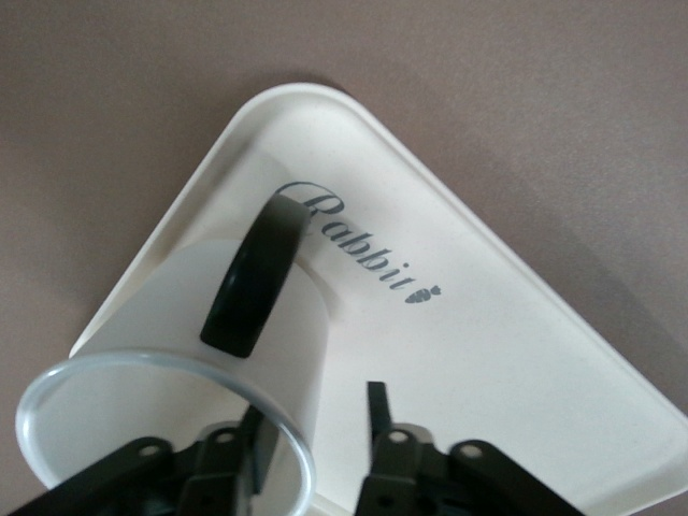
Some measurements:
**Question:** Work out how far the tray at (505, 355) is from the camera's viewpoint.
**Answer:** 0.208 m.

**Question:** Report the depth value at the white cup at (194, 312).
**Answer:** 0.127 m.

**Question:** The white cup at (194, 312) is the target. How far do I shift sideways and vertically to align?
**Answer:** Left by 0.036 m, up by 0.050 m.

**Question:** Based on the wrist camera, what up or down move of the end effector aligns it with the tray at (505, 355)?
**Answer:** Up by 0.012 m.

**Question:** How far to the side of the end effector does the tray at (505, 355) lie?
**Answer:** Right by 0.089 m.

